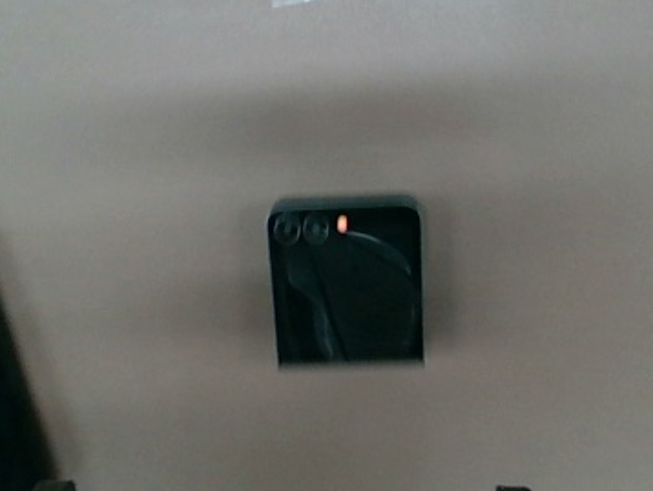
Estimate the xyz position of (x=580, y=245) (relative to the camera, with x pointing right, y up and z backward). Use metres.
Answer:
(0.121, 0.000, -0.336)

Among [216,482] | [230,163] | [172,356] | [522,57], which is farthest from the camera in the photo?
[216,482]

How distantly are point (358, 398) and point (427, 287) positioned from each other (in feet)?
0.231

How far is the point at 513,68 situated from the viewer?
31.0cm

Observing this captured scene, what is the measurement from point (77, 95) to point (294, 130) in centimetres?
10.0

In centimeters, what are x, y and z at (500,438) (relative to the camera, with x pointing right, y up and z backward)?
(9.1, -10.2, -37.2)

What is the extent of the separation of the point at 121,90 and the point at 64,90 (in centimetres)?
2.6

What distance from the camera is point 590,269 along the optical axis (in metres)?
0.339

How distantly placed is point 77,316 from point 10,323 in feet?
0.118

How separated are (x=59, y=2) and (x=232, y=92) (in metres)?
0.084

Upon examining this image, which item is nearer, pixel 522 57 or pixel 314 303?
pixel 522 57

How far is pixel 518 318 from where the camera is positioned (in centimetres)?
34.9

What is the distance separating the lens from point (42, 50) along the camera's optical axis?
12.40 inches

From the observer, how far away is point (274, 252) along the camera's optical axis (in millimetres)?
326

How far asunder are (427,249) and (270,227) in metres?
0.077

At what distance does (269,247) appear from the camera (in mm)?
325

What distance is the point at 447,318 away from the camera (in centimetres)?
35.1

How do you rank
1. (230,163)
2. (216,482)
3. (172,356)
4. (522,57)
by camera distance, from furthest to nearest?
(216,482), (172,356), (230,163), (522,57)

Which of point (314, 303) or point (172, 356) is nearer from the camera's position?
point (314, 303)

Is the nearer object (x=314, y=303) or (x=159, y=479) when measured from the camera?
(x=314, y=303)

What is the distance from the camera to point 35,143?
1.080 feet

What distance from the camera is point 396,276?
12.96 inches

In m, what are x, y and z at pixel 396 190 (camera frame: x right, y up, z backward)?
(0.032, 0.025, -0.328)
